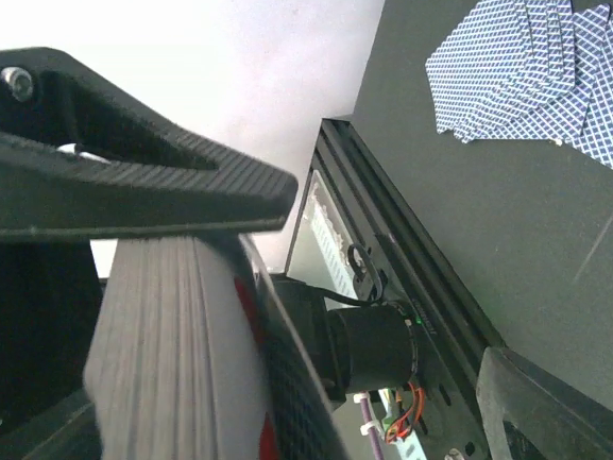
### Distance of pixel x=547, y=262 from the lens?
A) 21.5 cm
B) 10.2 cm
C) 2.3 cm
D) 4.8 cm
A) 21.5 cm

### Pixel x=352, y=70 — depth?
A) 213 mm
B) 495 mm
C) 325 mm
B) 495 mm

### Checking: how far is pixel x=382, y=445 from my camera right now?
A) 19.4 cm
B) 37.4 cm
B) 37.4 cm

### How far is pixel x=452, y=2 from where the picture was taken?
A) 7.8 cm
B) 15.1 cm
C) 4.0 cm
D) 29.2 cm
D) 29.2 cm

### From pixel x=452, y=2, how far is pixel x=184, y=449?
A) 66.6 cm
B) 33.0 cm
B) 33.0 cm

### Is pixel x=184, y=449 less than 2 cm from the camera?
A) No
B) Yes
A) No

